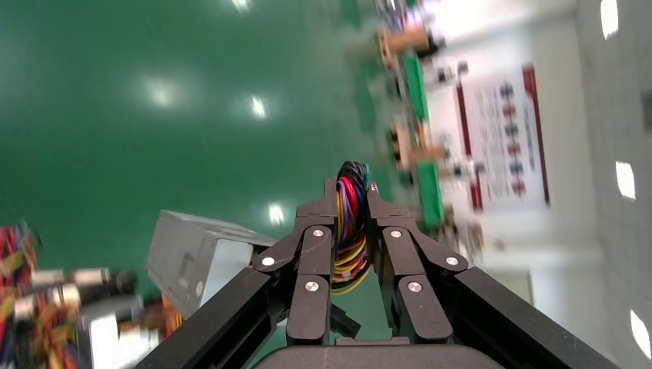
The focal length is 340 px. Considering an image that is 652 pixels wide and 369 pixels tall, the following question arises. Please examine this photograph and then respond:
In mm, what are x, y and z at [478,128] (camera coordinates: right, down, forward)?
(1842, -729, 4090)

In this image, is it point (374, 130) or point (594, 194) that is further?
point (594, 194)

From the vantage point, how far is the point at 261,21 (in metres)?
1.254

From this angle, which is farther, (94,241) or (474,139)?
(474,139)

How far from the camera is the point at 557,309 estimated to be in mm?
3938

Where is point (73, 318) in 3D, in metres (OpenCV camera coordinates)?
(-0.267, 0.137, 0.347)

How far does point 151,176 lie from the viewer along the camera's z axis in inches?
30.92

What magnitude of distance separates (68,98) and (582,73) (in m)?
4.864

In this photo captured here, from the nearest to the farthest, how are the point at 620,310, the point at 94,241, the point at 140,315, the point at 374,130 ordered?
the point at 140,315
the point at 94,241
the point at 374,130
the point at 620,310

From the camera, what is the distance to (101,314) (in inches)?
14.10

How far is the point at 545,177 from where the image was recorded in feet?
12.903

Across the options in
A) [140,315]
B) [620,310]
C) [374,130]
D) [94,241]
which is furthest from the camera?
[620,310]

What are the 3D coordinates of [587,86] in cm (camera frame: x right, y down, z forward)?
(298.9, -117.3, 382.1)

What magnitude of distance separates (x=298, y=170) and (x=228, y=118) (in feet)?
1.458

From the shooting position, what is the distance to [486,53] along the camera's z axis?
4.083 meters

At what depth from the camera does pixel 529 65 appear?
3961 mm

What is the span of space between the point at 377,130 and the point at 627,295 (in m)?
3.351

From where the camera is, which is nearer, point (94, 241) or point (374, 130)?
point (94, 241)

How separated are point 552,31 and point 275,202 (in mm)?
4335

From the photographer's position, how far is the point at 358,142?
2144 mm

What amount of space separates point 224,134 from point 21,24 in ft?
1.683

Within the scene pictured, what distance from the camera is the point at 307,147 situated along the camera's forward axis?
1.514 metres

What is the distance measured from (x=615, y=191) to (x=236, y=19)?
166.28 inches
